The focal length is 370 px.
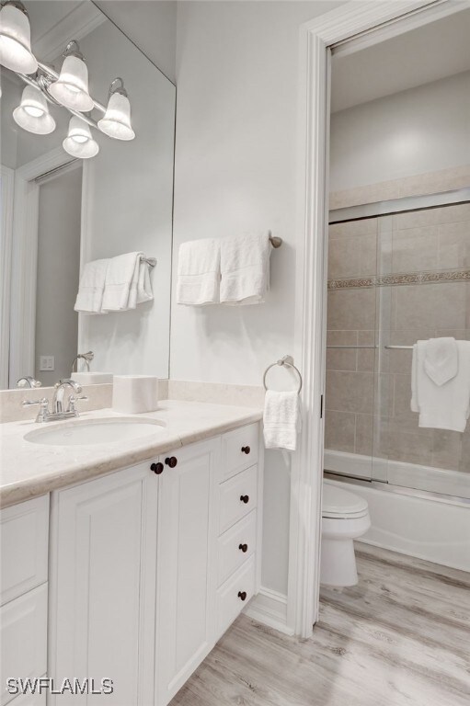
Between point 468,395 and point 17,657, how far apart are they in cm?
228

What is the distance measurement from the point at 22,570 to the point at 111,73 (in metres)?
1.80

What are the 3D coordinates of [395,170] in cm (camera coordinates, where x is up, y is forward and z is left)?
(120, 246, -105)

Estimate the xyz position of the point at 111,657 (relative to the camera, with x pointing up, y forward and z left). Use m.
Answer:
(-0.70, 0.86, 0.28)

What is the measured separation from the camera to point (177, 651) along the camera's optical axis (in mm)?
1083

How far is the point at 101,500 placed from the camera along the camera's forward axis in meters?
0.83

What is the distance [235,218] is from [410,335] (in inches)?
59.1

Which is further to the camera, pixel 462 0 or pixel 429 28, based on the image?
pixel 429 28

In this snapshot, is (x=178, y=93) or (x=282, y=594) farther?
(x=178, y=93)

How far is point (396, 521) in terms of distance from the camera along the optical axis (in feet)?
7.05

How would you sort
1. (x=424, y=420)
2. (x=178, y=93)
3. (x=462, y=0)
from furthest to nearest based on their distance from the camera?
(x=424, y=420) → (x=178, y=93) → (x=462, y=0)

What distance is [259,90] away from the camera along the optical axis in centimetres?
163

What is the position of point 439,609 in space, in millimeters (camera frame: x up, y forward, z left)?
(-1128, 1642, -896)

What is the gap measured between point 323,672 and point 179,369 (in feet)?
4.29

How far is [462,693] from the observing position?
1.23 metres

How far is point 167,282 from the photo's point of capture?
1890mm

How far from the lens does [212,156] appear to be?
5.76 ft

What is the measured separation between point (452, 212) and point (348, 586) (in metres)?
2.23

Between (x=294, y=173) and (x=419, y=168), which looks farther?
(x=419, y=168)

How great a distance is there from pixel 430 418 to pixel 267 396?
4.40ft

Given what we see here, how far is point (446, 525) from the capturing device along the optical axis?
201 centimetres

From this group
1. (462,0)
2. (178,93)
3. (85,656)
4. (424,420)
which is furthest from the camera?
(424,420)

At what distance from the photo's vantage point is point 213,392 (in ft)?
5.64
